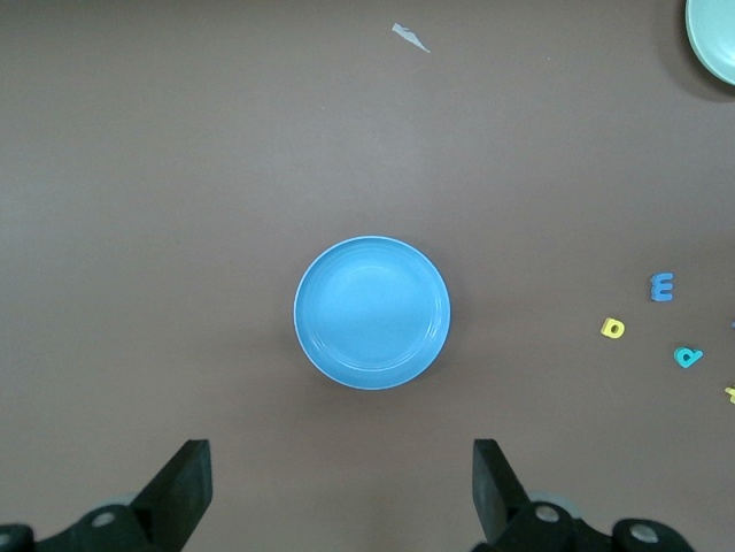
How far back from the lens is the spot at 476,213? (in inches) Roughly is fine. -> 23 in
How far back from the lens is the blue plate at 372,313? (in inches) Roughly is fine. -> 23 in
How far back from the lens is the spot at 126,430? (in inches) Roughly is fine. -> 24 in
How far back from the lens is the spot at 580,391? (in inches) Roughly is fine. -> 24 in
How far back from the lens is the spot at 600,237? (in inches) Roughly is fine. -> 23 in
How far back from the lens is the spot at 331,445? (in inches) Roughly is fine. -> 24 in
If I'm looking through this camera, how far away is the spot at 524,186? (in inches) Roughly is fine. -> 22 in
I want to know how far the spot at 372,266 is from the camera. (in inches) Roughly is fine. -> 23 in
